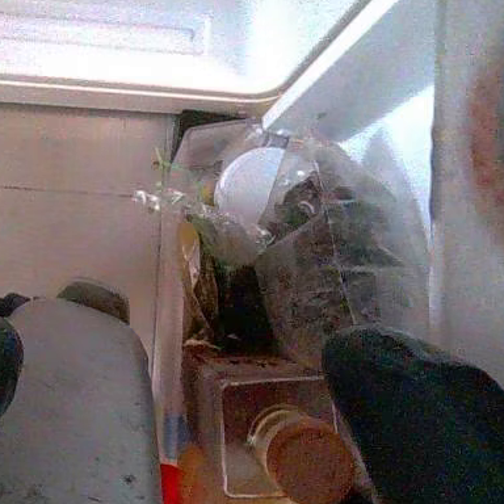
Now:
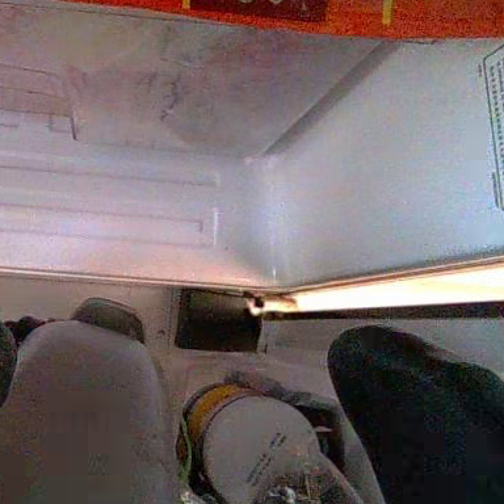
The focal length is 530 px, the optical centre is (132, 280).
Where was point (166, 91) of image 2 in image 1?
out of view
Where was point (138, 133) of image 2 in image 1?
out of view
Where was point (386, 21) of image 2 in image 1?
out of view
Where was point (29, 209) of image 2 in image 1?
[28, 13]
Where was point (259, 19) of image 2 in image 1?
out of view
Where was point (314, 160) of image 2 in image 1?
out of view
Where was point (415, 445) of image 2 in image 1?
on the gripper
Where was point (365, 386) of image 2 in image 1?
on the gripper
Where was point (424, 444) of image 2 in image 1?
on the gripper
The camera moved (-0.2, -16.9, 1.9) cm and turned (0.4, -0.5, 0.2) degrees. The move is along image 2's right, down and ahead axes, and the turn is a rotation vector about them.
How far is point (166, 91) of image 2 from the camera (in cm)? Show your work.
Match in image 1: out of view, so can't triangulate
Estimated depth ≈ 33.0 cm
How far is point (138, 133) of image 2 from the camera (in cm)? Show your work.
Match in image 1: out of view, so can't triangulate
Estimated depth ≈ 41.4 cm
